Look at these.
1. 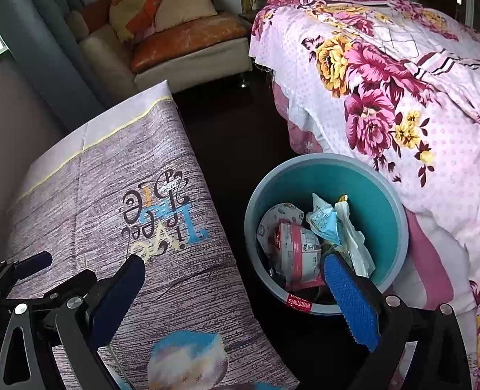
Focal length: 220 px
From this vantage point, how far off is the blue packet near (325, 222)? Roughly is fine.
~308 millimeters
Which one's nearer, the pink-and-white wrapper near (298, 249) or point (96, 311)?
point (96, 311)
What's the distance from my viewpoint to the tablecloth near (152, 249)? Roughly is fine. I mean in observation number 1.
~237 millimeters
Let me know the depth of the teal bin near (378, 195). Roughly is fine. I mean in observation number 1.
~299 millimeters
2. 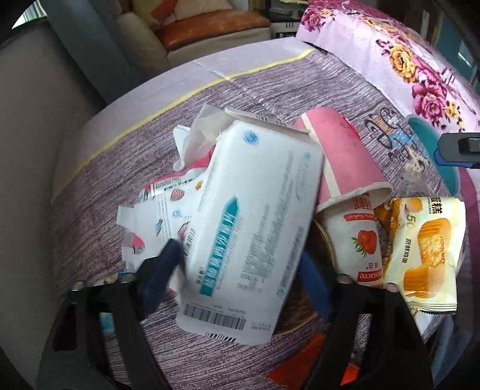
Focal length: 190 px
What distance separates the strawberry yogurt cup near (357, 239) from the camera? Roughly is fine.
~96 millimeters
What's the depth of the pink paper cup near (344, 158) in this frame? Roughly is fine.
~106 millimeters
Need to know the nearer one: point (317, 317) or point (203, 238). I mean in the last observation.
point (203, 238)
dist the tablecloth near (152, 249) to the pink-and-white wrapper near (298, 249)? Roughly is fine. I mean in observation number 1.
~202 millimeters
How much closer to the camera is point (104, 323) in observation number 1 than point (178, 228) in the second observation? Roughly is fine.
53 millimeters
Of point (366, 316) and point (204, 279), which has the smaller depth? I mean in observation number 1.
point (366, 316)
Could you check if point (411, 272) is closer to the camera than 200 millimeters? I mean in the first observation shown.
no
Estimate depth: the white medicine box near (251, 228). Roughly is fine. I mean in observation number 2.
~99 millimeters
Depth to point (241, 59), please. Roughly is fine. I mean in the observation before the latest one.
~1034 millimeters
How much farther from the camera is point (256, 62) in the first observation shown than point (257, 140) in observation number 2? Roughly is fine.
500 millimeters
